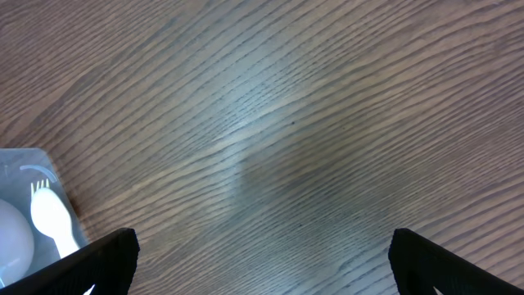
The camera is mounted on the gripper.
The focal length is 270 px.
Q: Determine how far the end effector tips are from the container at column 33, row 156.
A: 0.289m
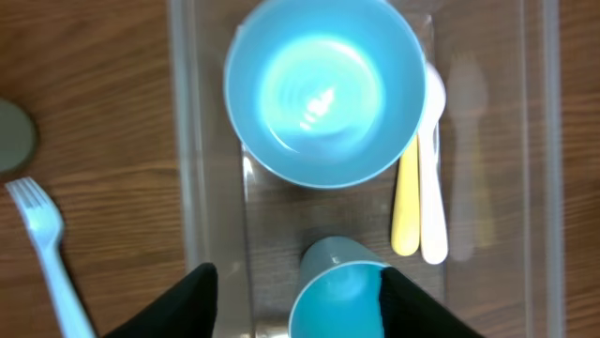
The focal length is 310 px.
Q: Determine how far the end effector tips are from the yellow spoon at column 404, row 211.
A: 0.166m
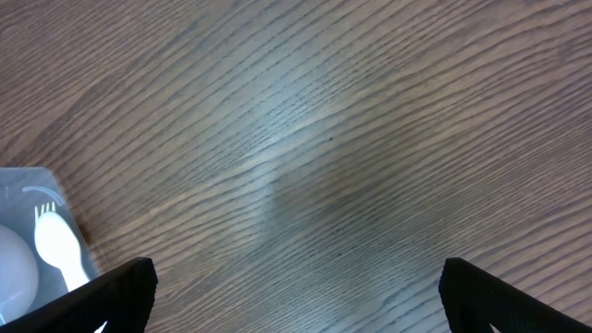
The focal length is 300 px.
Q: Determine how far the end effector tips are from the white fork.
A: 0.261m
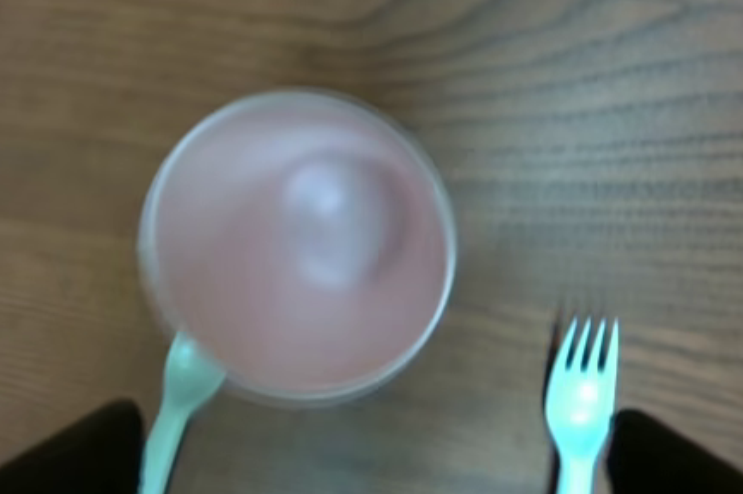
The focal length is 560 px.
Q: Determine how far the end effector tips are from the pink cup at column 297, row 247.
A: 0.118m
